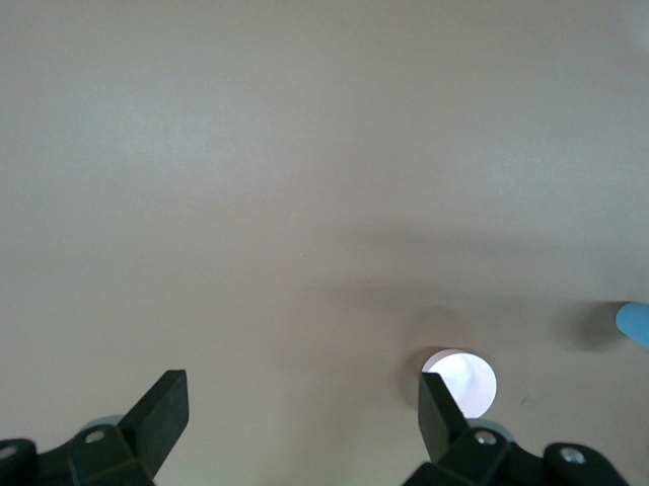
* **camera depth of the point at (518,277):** 24.8 inches
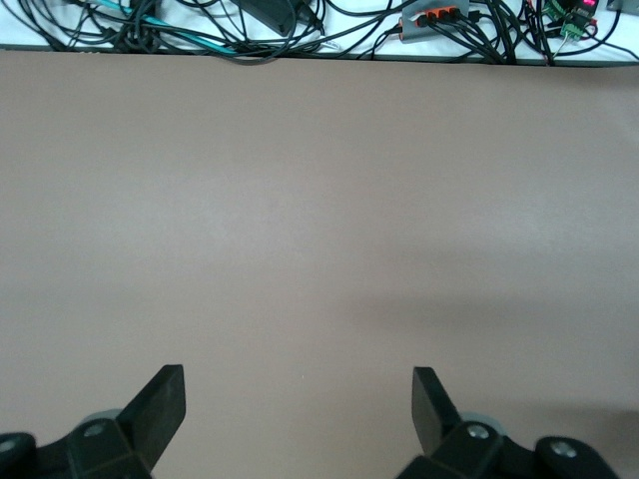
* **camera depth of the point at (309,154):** 22.4 inches
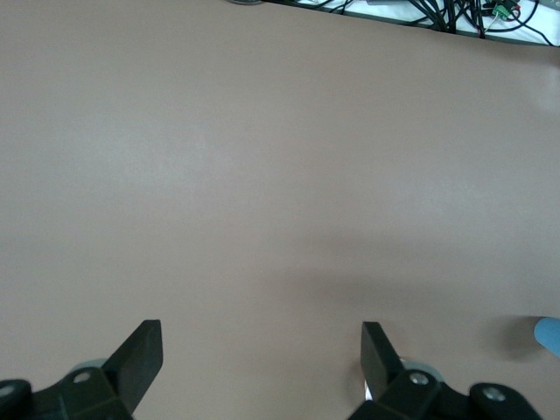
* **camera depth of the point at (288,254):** 24.1 inches
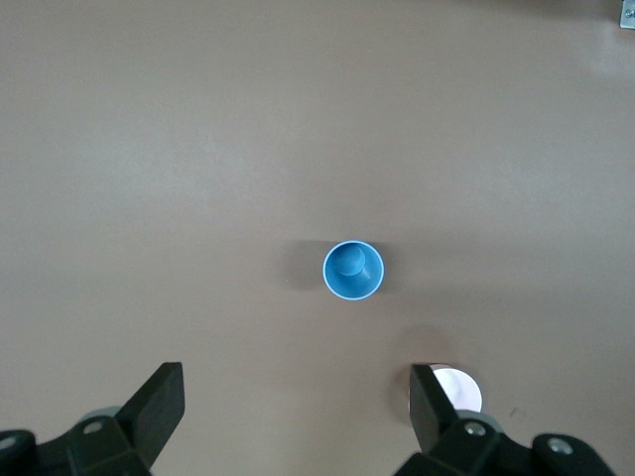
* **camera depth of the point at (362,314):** 25.5 inches
